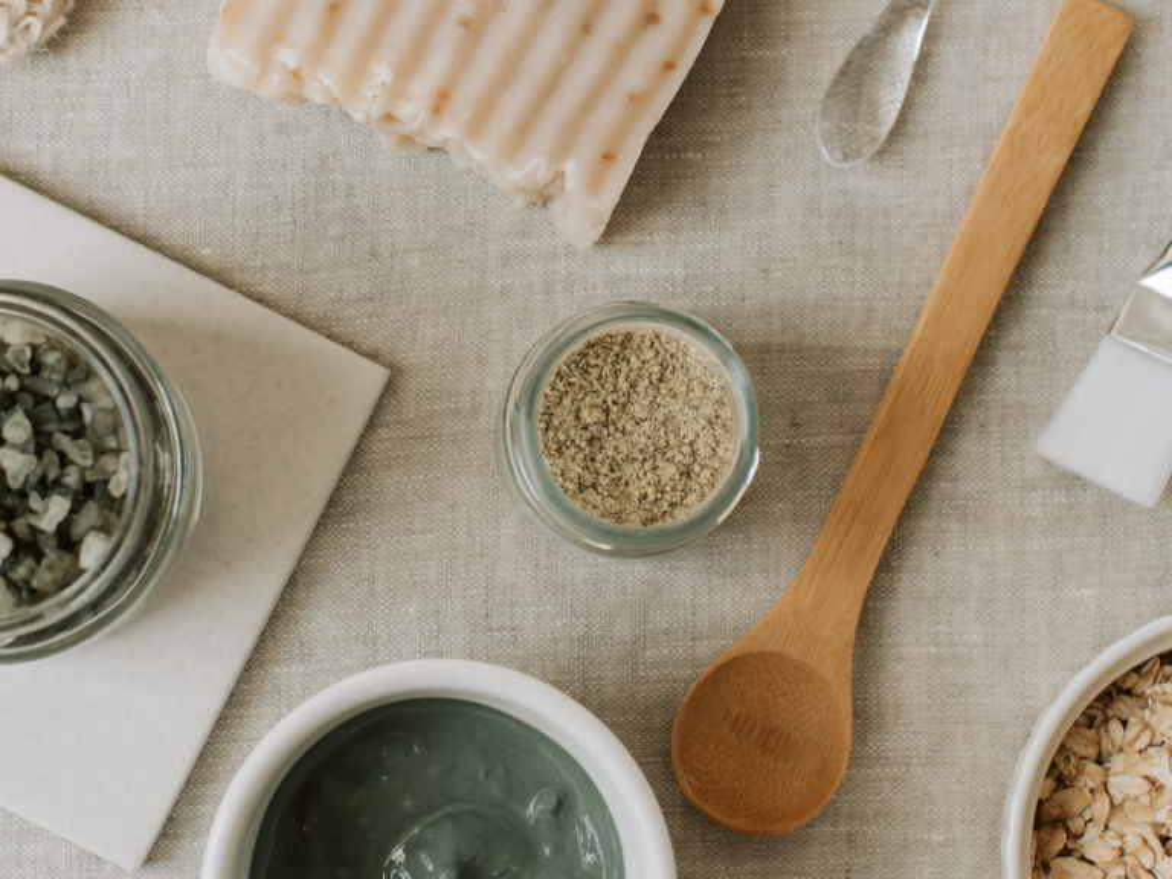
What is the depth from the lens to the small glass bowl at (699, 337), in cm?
44.6
